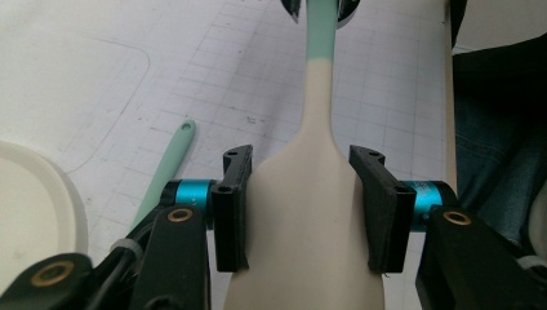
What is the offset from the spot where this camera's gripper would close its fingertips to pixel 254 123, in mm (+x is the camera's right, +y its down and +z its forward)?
(-26, -32, 124)

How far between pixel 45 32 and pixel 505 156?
0.507 metres

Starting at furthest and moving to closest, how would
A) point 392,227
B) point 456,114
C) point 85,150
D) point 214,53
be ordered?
point 456,114
point 214,53
point 85,150
point 392,227

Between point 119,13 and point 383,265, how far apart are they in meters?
0.353

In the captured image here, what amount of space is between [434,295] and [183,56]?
27.4 centimetres

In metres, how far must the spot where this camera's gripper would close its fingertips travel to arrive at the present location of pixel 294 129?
0.125

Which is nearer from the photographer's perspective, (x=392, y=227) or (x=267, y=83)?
(x=392, y=227)

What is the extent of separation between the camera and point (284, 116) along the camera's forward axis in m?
0.240

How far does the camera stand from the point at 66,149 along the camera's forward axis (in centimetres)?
22.3

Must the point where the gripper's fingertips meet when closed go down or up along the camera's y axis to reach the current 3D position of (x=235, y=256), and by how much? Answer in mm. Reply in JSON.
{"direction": "down", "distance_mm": 21}

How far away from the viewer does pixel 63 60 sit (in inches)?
10.59

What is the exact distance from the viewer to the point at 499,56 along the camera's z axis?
12.24 inches

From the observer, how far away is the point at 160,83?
25.6cm

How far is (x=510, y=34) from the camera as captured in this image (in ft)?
4.047

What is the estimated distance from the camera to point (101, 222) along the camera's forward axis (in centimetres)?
19.6

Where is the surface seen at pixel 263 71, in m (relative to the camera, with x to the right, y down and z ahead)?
(-0.008, -0.078, 0.265)

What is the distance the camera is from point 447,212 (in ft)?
0.228

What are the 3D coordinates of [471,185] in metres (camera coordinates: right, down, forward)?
(0.222, 0.035, 0.309)

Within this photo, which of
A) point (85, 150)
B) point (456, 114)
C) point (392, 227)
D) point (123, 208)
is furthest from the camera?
point (456, 114)

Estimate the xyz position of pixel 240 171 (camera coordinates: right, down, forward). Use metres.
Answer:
(-0.010, 0.005, 0.085)

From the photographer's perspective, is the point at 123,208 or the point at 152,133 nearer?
the point at 123,208

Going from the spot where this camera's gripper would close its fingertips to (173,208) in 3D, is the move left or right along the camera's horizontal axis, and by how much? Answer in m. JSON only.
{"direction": "left", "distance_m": 0.037}

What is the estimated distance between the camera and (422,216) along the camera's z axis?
0.077 metres

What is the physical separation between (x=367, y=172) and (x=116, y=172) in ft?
0.645

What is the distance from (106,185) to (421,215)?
0.697ft

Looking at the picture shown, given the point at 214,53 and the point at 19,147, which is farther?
the point at 214,53
